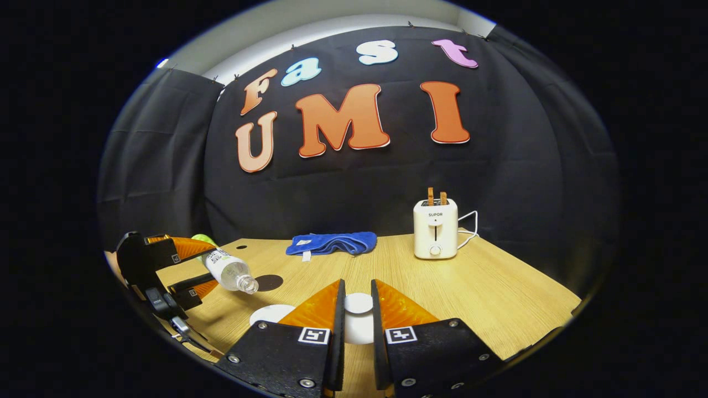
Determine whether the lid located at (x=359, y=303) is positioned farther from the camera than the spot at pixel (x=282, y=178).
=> No.
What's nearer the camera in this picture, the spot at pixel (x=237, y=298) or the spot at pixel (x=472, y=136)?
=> spot at pixel (x=237, y=298)
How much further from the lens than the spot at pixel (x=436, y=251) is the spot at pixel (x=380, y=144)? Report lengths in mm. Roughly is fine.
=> 192
